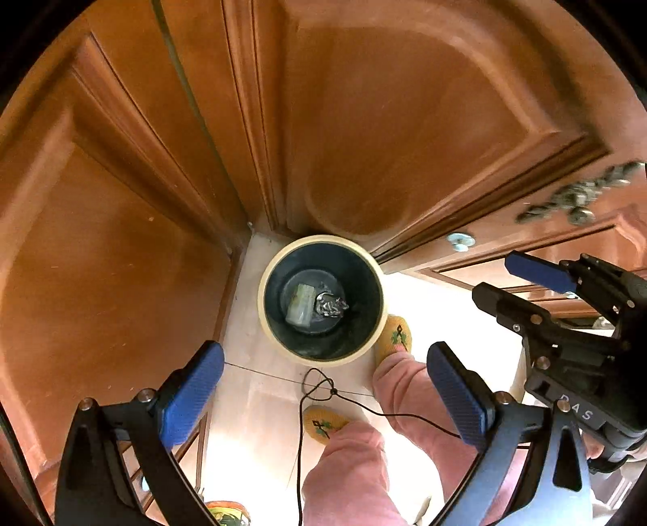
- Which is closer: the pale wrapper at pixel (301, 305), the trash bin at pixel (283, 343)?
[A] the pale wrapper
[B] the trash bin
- B
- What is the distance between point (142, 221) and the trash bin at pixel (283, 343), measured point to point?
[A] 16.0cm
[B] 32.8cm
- B
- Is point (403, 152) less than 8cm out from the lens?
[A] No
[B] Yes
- A
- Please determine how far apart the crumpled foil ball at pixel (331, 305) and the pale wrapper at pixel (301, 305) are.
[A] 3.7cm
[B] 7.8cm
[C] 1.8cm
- B
